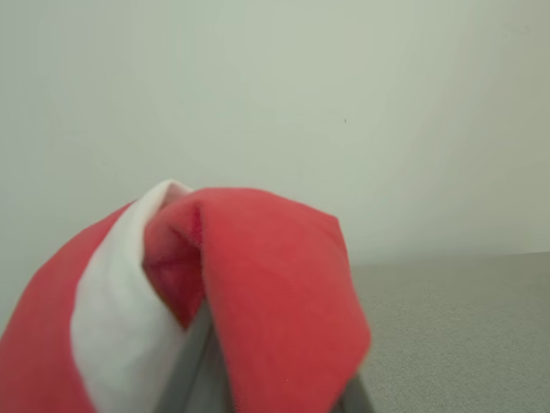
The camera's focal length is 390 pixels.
Question: Of the spot at pixel (237, 179) and the spot at pixel (376, 182), which has the smaller depth?
Answer: The spot at pixel (237, 179).

Question: Is distance camera to the spot at pixel (436, 238) smaller than 200 cm?
Answer: Yes.

Question: What distance separates the spot at pixel (438, 238) from the camera in cm?
Answer: Around 104.5 cm.

Question: At what distance from the camera does the spot at pixel (395, 158) appear in cm?
Answer: Around 91.4 cm.

